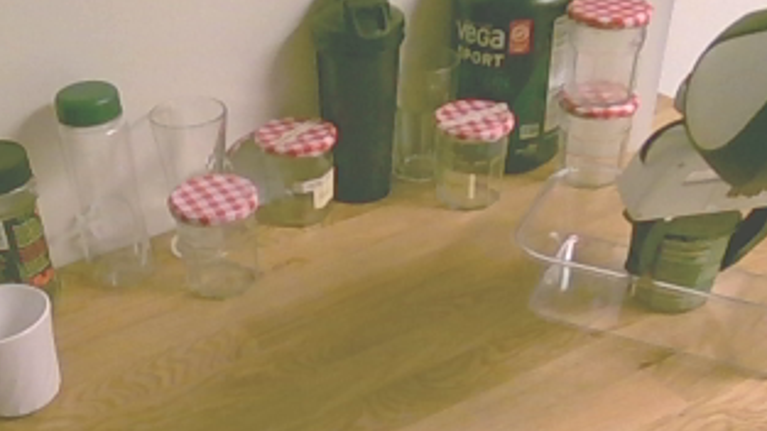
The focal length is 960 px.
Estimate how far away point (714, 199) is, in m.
0.741
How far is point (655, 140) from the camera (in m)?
0.693
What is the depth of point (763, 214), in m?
0.795
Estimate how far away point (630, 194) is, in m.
0.731
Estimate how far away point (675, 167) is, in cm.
69.9
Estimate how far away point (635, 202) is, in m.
0.728
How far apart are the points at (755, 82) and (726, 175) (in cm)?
6.0
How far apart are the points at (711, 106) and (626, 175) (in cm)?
17.9
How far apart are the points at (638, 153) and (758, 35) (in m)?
0.191
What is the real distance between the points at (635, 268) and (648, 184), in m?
0.134
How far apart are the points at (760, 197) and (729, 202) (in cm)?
2.6
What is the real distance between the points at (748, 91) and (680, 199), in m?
0.207
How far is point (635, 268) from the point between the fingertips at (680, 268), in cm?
5.1
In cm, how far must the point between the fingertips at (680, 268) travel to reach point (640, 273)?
5.3
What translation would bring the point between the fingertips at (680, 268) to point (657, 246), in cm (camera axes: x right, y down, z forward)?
-4.2, -1.4, -5.7
